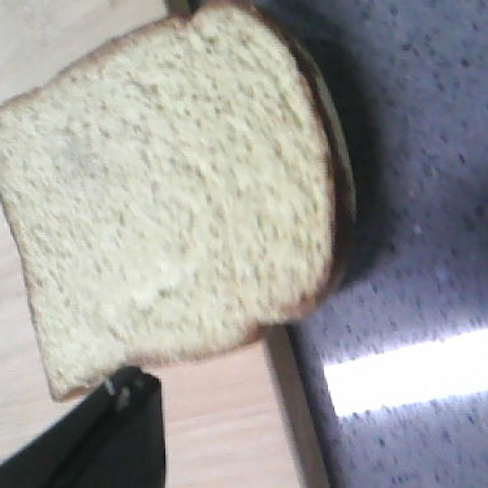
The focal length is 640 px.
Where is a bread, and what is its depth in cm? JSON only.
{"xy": [175, 178], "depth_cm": 21.8}
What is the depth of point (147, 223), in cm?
22.5
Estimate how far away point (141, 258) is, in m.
0.23
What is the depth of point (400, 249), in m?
0.22
